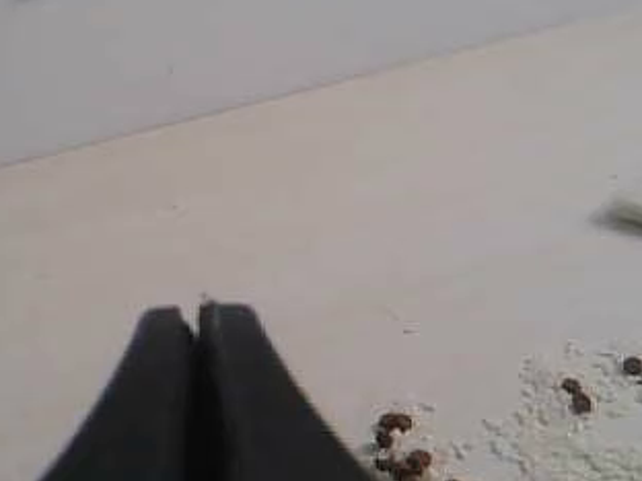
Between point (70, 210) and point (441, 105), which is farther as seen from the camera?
point (441, 105)

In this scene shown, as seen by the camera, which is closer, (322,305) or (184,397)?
(184,397)

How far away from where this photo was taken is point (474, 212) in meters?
0.601

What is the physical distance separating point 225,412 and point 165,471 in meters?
0.011

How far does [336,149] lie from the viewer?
0.687 meters

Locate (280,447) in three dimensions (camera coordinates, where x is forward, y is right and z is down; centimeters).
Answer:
(8.7, -0.3, 1.7)

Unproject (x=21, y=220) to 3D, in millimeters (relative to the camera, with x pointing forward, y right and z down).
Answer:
(628, -189, -11)

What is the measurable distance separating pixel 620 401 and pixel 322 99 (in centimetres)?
37.0

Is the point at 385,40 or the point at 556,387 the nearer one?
the point at 556,387

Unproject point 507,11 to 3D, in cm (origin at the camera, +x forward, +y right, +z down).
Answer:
(83.2, 15.0, -18.6)

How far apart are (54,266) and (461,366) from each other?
0.786ft

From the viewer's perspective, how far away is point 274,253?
0.574 meters

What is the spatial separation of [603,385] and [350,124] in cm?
30.7

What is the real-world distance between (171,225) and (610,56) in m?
0.379

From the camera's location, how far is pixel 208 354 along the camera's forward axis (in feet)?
0.338

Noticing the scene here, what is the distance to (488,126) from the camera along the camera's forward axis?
27.63 inches

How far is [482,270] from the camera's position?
1.799ft

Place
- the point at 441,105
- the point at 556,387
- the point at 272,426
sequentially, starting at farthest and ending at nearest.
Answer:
the point at 441,105 → the point at 556,387 → the point at 272,426

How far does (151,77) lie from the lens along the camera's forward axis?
0.719 m

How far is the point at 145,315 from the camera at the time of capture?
0.528m

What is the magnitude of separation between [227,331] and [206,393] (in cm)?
1.3

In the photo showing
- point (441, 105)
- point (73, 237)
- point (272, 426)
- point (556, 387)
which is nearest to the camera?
point (272, 426)

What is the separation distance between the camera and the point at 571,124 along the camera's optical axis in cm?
69.6
